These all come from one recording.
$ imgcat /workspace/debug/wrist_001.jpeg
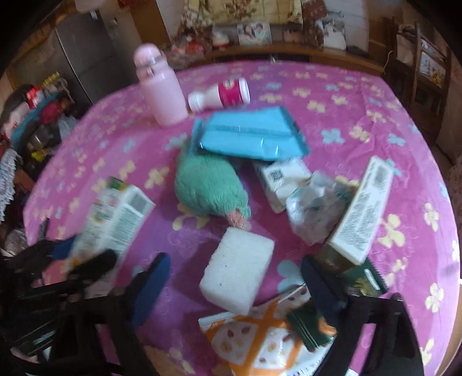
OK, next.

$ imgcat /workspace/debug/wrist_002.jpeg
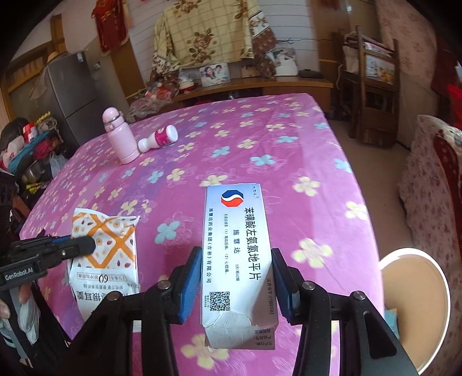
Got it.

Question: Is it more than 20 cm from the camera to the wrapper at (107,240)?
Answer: nope

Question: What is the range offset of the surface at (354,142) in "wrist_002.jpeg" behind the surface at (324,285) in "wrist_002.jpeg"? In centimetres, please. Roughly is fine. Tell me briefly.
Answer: Roughly 89 cm.

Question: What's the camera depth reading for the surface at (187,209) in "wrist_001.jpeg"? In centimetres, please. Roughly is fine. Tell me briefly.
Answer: I'd estimate 19 cm.

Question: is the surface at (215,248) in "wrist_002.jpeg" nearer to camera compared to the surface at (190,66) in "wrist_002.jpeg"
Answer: yep

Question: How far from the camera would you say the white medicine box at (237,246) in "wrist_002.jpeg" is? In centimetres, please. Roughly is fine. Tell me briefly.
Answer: 11 cm or so.

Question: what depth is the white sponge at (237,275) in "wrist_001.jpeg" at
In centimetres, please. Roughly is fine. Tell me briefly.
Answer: About 11 cm from the camera.

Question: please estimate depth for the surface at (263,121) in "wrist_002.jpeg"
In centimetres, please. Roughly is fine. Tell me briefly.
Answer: Roughly 42 cm from the viewpoint.

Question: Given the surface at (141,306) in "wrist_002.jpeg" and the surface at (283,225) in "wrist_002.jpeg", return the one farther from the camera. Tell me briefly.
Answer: The surface at (283,225) in "wrist_002.jpeg" sits farther back.

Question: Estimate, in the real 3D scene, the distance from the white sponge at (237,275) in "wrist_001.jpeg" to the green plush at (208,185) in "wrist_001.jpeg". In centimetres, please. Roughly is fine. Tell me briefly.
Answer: Best guess: 7 cm.

